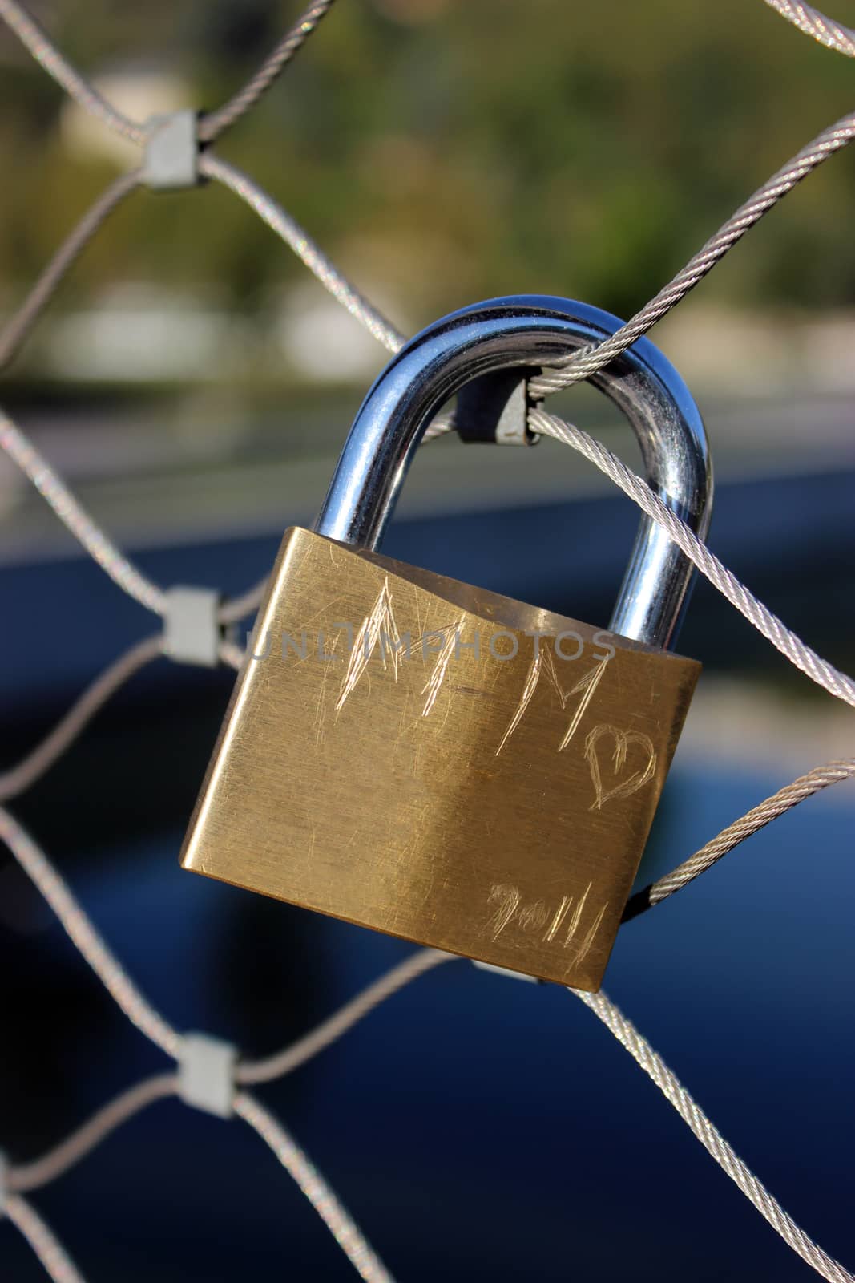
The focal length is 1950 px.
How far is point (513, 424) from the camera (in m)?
0.21
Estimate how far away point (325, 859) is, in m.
0.20
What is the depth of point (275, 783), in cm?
19.8
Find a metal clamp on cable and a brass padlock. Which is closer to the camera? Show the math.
Metal clamp on cable: at (207, 1074), depth ≈ 26.9 cm
Brass padlock: at (459, 692), depth ≈ 19.8 cm
Comparison: 19.8 < 26.9
Answer: brass padlock
